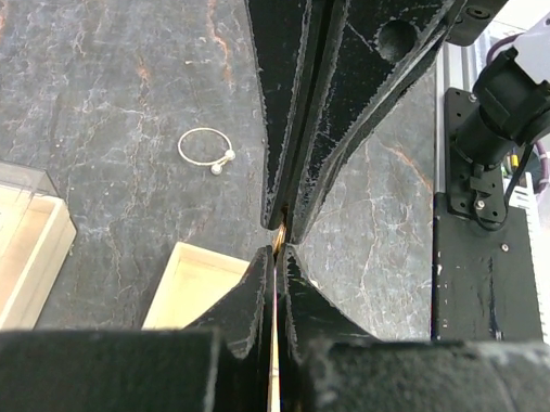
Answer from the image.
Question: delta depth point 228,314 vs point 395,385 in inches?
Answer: 2.2 in

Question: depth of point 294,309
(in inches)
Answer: 3.5 in

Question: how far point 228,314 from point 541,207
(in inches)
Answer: 21.3 in

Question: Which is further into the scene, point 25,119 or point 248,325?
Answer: Point 25,119

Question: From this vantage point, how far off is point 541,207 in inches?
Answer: 20.1 in

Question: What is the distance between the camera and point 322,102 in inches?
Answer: 4.0 in

